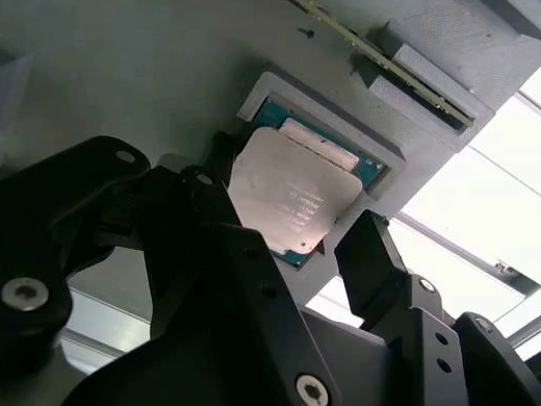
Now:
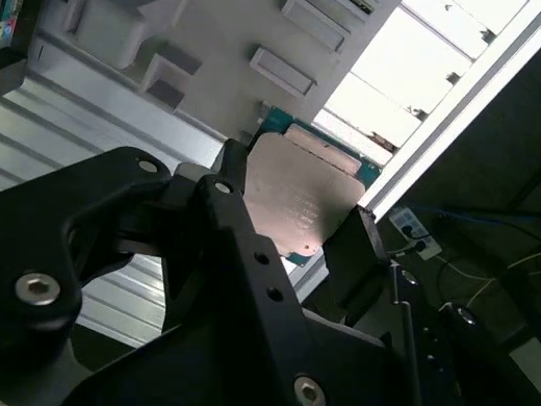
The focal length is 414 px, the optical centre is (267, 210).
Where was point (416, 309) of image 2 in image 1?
on the gripper
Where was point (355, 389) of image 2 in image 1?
on the gripper
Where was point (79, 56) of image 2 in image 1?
out of view
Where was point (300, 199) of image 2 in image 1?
moved
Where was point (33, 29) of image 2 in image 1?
out of view
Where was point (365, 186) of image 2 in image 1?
moved
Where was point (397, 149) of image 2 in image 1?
hidden
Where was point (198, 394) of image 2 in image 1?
on the gripper
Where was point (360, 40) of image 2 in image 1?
[421, 163]
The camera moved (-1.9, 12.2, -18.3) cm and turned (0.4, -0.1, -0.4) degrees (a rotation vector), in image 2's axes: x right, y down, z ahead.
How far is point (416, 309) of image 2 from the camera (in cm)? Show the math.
Same point in image 1: it moves with the camera, so can't triangulate
Depth by eye ≈ 10.1 cm
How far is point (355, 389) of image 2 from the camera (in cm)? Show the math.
Same point in image 1: it moves with the camera, so can't triangulate
Depth by eye ≈ 7.6 cm
